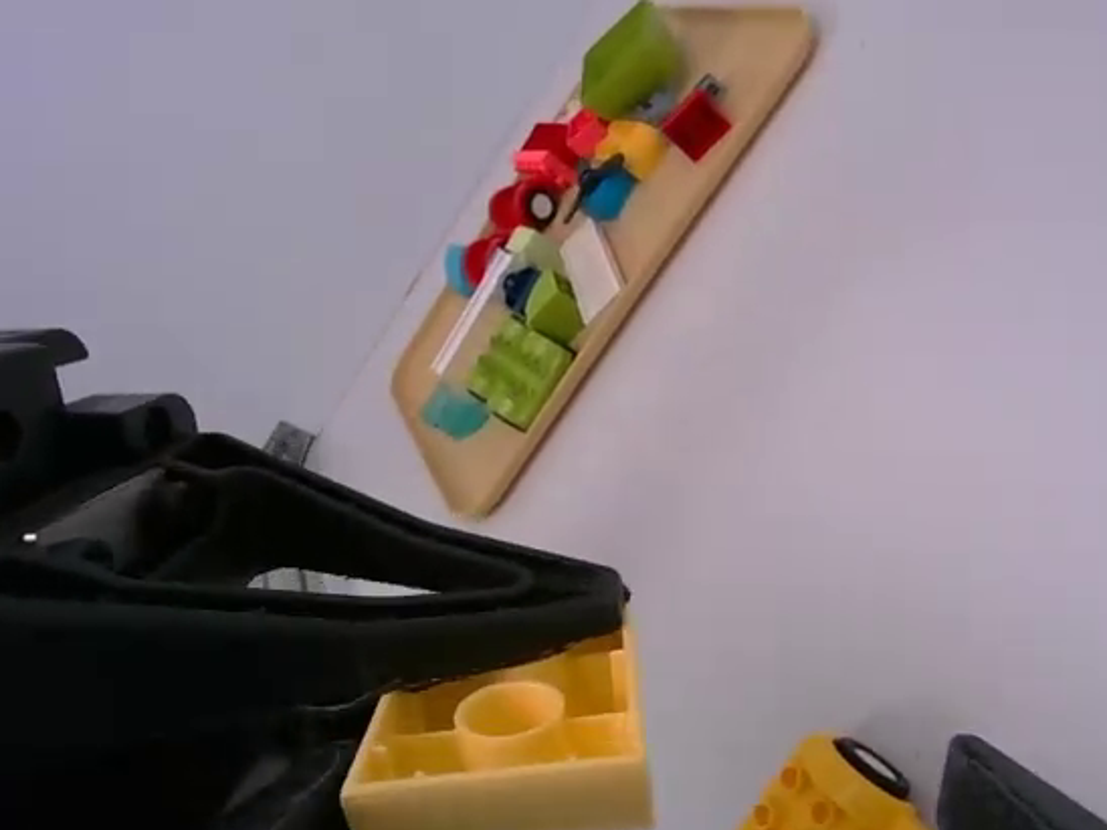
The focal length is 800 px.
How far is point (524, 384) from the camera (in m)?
0.50
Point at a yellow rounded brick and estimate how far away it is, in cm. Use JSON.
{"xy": [506, 810], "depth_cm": 8.4}
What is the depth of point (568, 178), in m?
0.60
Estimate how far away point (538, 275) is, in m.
0.52
